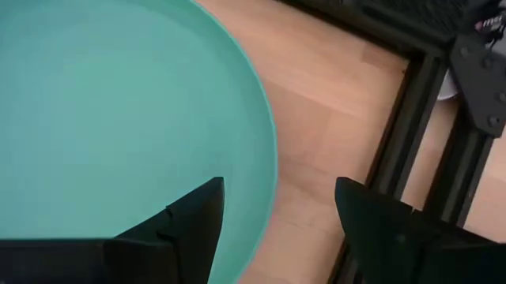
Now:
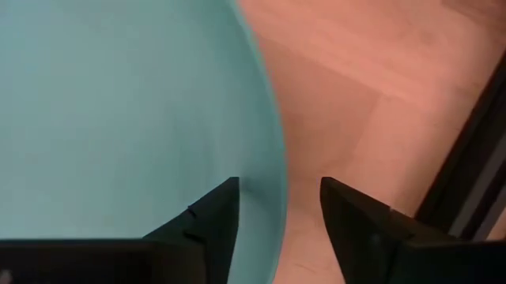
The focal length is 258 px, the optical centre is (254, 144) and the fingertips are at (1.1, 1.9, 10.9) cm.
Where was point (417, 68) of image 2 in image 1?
[353, 95]
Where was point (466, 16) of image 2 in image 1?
[376, 67]
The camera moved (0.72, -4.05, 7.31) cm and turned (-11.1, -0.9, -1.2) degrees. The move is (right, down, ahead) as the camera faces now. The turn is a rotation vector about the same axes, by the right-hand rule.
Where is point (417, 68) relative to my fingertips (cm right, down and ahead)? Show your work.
In image 1: (353, 95)
Lens distortion: small
Corrected for the turn = (353, 95) rotated by (11.1, 0.9, 1.2) degrees = (365, 42)
Parallax in x = 365 - 417 = -52 px
Pixels from centre = 365 - 254 = 111 px
Depth = (focal length * move right - pixels from centre * move ahead) / parallax = (258 * 0.72 - 111 * 7.31) / (-52) = (185.76 - 811.41) / (-52) = -625.65 / (-52) = 12.0 cm
Right of the camera = (x - centre x) * depth / focal length = (417 - 254) * 12.0 / 258 = 7.6 cm
Down from the camera = (y - centre y) * depth / focal length = (68 - 144) * 12.0 / 258 = -3.5 cm
Offset = (right, down, depth) - fingertips = (7.6, -3.5, 12.0) - (1.1, 1.9, 10.9) = (6.5, -5.4, 1.1) cm
Between the fingers? no
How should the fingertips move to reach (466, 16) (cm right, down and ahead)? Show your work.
In image 1: (376, 67)
Lens distortion: small
Corrected for the turn = (376, 67) rotated by (11.1, 0.9, 1.2) degrees = (394, 11)
Parallax in x = 394 - 466 = -72 px
Pixels from centre = 394 - 254 = 140 px
Depth = (focal length * move right - pixels from centre * move ahead) / parallax = (258 * 0.72 - 140 * 7.31) / (-72) = (185.76 - 1023.4) / (-72) = -837.64 / (-72) = 11.6 cm
Right of the camera ≈ 9.7 cm
Down from the camera ≈ -5.8 cm
Offset = (right, down, depth) - fingertips = (9.7, -5.8, 11.6) - (1.1, 1.9, 10.9) = (8.6, -7.7, 0.7) cm
Between the fingers? no
